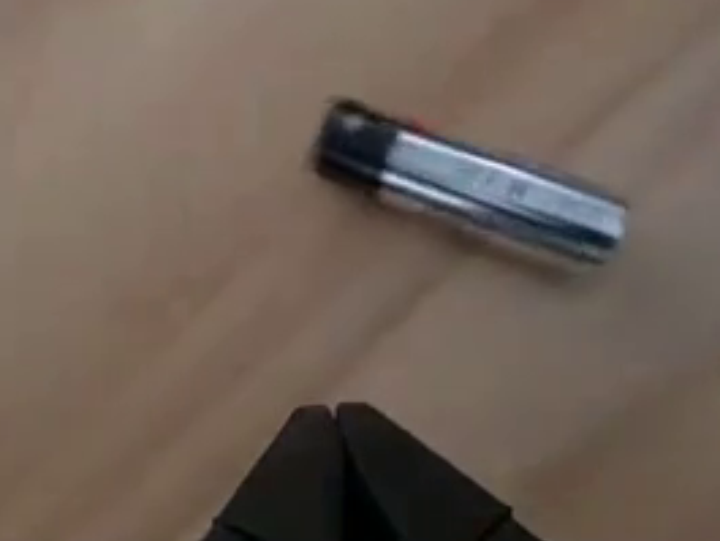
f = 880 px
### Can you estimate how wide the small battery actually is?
1.2 centimeters

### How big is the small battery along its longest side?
5.0 centimeters

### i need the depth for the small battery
13.9 centimeters

